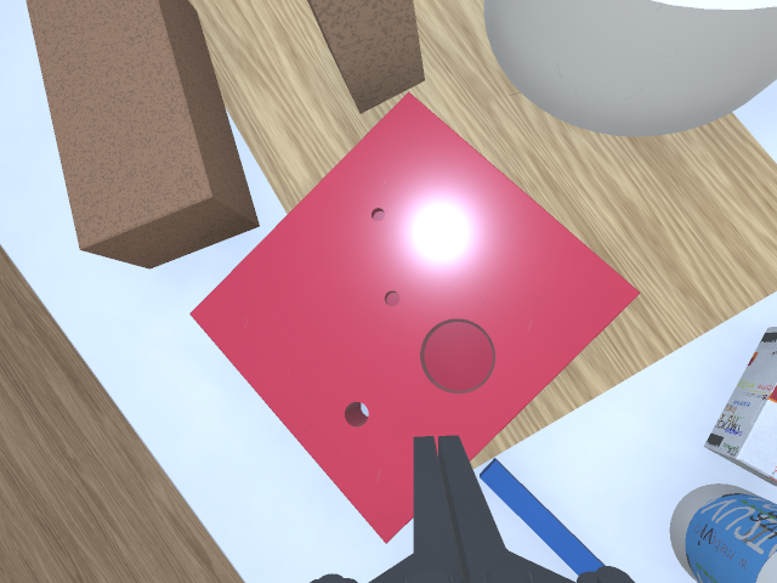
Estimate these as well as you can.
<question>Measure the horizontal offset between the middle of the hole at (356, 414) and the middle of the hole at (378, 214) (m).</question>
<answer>0.088</answer>
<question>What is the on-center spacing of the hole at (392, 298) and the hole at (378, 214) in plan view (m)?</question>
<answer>0.039</answer>
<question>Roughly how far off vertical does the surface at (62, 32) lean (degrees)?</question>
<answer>90</answer>
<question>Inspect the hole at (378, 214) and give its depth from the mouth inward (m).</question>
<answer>0.005</answer>
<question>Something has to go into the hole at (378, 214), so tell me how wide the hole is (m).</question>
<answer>0.006</answer>
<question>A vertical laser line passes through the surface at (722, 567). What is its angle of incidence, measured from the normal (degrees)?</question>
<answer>90</answer>
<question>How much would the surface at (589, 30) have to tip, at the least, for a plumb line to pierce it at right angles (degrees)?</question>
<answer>89</answer>
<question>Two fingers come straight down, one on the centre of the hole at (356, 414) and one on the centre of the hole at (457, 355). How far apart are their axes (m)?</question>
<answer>0.050</answer>
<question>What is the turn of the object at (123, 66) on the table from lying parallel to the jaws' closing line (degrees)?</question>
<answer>73</answer>
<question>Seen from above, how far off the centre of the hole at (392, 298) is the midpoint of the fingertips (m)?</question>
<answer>0.055</answer>
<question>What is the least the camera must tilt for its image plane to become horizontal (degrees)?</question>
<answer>12</answer>
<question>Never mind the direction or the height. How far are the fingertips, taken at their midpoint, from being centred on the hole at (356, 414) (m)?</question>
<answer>0.039</answer>
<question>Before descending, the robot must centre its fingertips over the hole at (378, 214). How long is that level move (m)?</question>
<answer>0.093</answer>
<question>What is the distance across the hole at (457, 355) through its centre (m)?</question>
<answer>0.031</answer>
